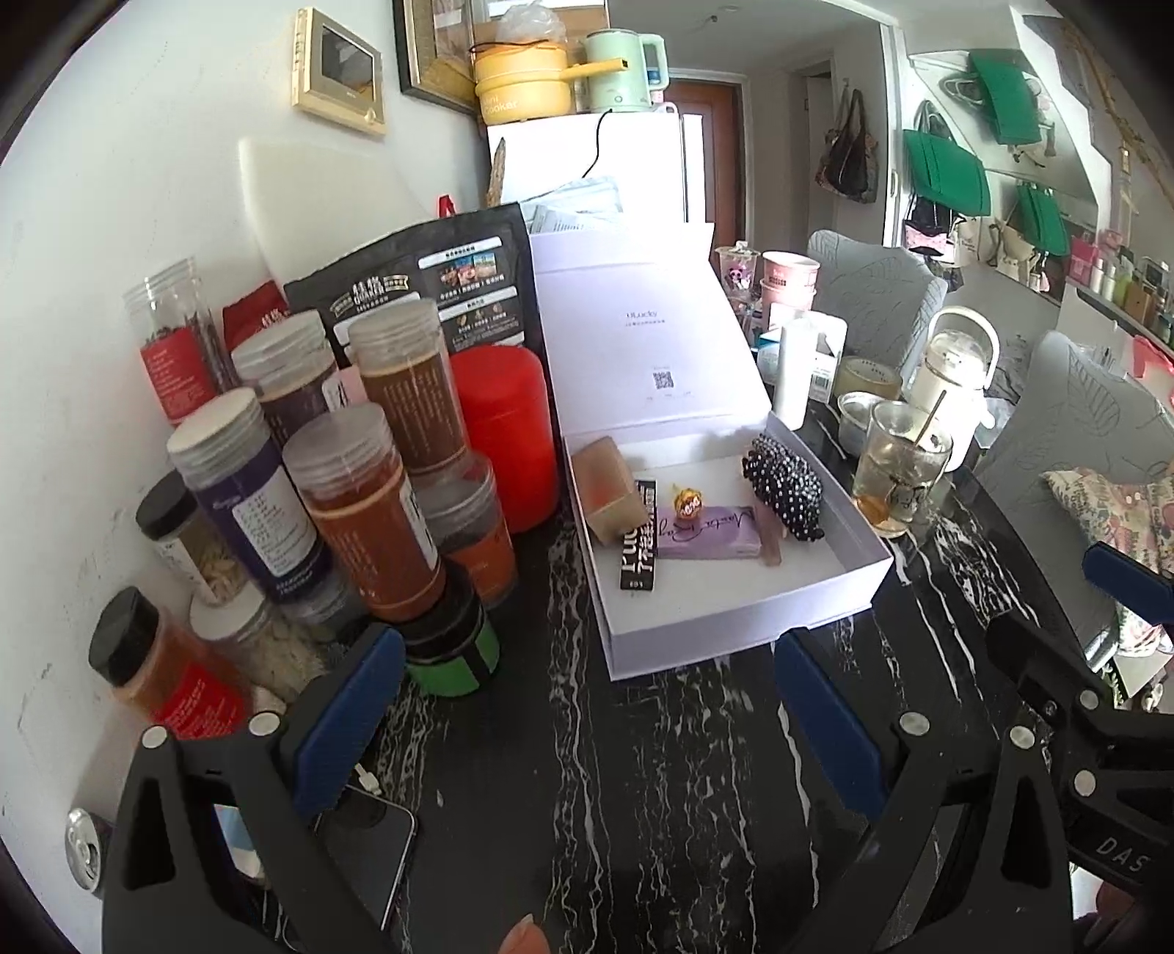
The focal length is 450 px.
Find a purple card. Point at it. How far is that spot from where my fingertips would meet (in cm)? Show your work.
Where the fingertips would meet: at (583, 613), depth ≈ 13.1 cm
Purple card: at (723, 531), depth ≈ 36.7 cm
Forward = object depth - fingertip depth = 36.7 - 13.1 = 23.6 cm
Right of the fingertips ≈ 11.8 cm
Down from the fingertips ≈ -0.5 cm
Straight-line distance = √(forward² + right² + down²) = √(23.6² + 11.8² + (-0.5)²) = 26.4 cm
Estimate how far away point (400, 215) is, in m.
0.53
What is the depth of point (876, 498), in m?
0.35
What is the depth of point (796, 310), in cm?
54.7
